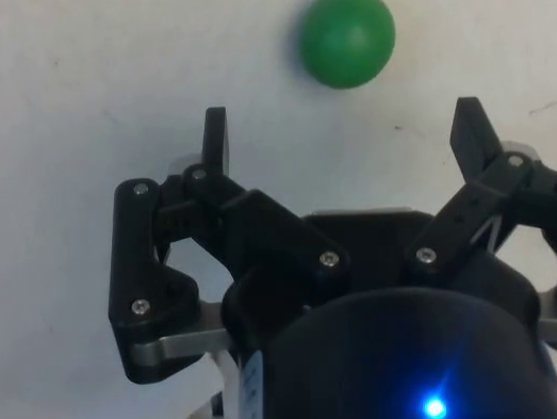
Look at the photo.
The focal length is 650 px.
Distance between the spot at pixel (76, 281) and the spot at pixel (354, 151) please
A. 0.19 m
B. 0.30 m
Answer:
A.
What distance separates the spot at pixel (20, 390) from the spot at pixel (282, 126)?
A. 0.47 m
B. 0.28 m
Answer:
B.
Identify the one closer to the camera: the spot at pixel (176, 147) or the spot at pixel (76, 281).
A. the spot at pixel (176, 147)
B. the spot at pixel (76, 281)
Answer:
A.
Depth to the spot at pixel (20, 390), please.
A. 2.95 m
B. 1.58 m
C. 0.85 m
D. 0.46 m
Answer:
D.
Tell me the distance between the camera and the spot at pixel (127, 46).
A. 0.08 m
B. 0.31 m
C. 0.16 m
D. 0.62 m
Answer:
B.
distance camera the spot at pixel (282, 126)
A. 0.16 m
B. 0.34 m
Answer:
B.
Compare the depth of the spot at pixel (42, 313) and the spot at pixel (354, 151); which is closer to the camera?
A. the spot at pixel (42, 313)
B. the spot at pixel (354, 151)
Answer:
B.
